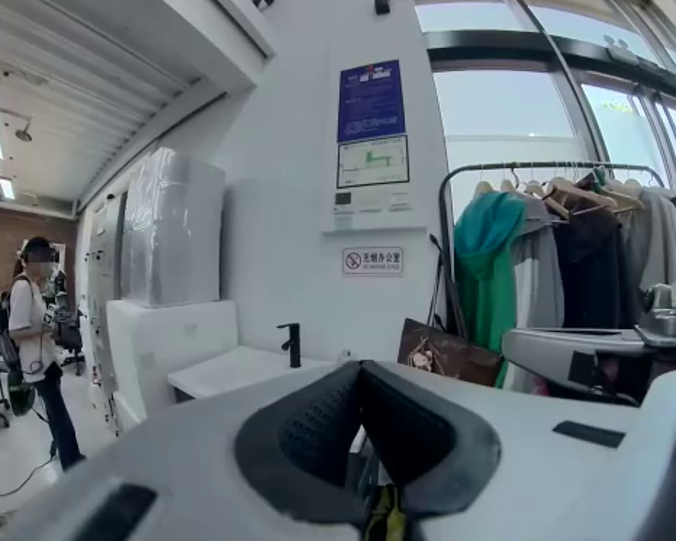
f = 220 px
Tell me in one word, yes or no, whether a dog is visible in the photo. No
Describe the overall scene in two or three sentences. This is a bright indoor room with white walls and tall windows, seen past a gripper with dark jaws. Clothes hang on a rack by the windows on the right, while a black faucet and plastic-wrapped items stand near the wall. A person in a white top stands at the far left, and signs are mounted on the wall in the middle.
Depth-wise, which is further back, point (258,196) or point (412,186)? point (258,196)
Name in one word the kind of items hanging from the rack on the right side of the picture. Clothes
